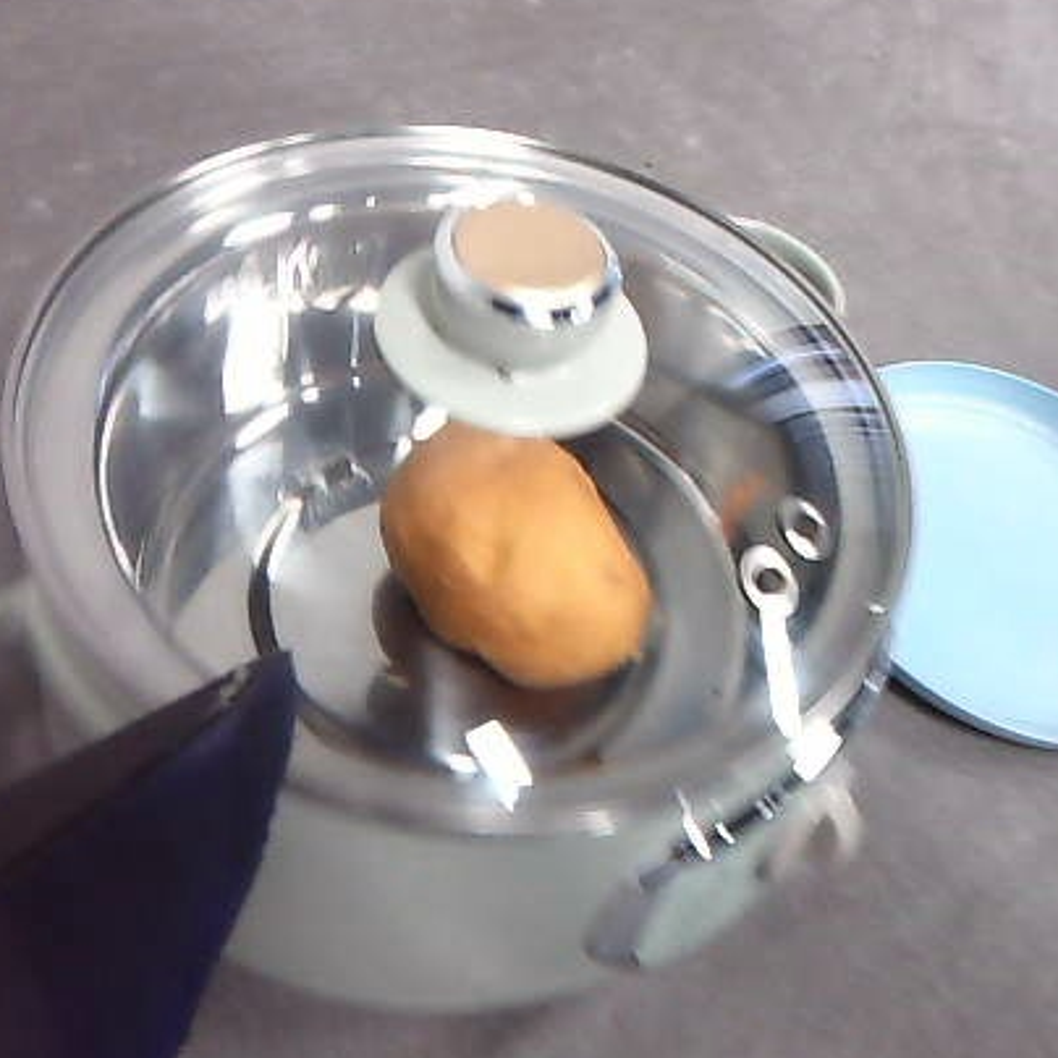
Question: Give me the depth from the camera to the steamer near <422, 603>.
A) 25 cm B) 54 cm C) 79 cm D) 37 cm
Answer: D) 37 cm

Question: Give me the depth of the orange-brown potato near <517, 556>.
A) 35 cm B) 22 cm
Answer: A) 35 cm

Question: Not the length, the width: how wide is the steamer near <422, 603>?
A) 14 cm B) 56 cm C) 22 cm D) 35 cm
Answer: C) 22 cm

